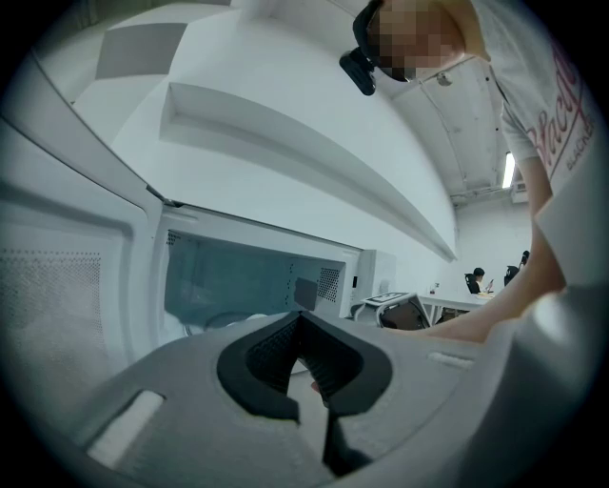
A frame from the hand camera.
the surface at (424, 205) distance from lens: 1098mm
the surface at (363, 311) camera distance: 168mm
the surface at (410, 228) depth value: 1206mm
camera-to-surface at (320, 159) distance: 661mm
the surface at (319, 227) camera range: 656mm
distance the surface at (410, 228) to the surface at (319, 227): 1132mm
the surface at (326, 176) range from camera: 701mm
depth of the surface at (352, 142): 591mm
